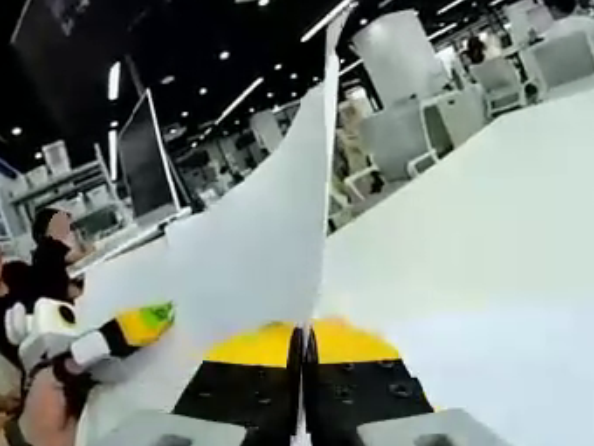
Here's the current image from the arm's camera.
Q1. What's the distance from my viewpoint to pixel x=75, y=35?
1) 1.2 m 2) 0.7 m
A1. 2

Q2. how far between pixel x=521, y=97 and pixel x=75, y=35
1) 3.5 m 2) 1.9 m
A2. 1

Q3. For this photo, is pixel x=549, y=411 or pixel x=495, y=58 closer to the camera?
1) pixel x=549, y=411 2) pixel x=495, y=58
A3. 1

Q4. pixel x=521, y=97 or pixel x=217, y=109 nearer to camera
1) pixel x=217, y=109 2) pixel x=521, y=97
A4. 2

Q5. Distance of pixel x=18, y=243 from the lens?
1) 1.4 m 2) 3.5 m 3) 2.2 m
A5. 2

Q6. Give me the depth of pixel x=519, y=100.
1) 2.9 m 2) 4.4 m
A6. 1

